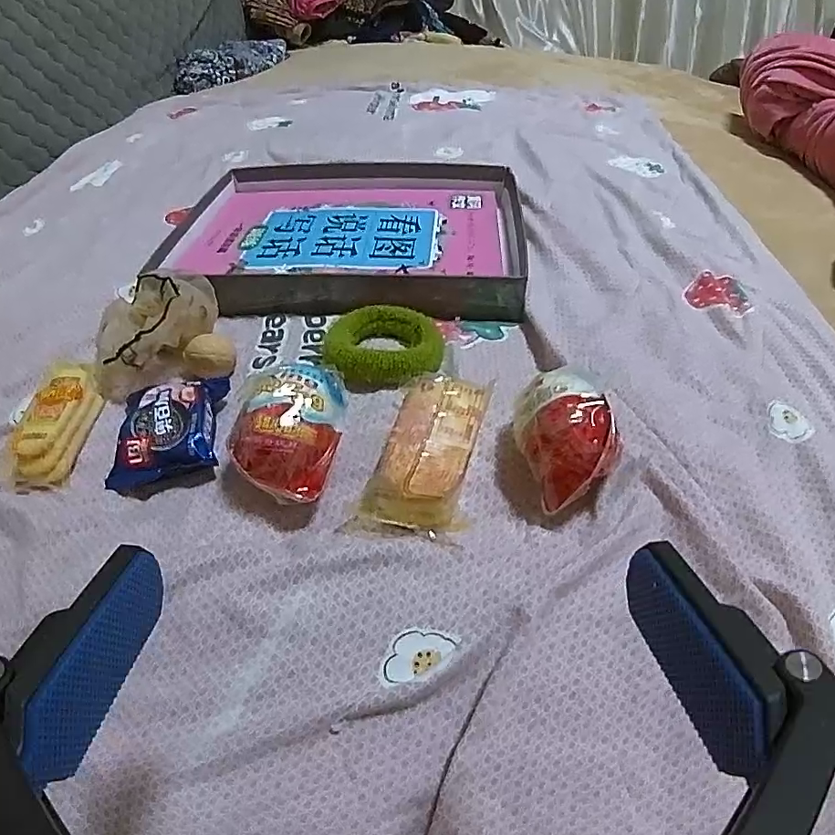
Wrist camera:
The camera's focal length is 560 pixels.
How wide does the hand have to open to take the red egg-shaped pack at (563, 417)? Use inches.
1.8 inches

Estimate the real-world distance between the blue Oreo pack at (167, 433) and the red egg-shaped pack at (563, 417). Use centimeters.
They're about 20.7 centimeters apart.

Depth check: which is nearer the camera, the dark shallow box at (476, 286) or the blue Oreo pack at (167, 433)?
That's the blue Oreo pack.

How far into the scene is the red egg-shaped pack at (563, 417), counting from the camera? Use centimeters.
I'd estimate 25.2 centimeters.

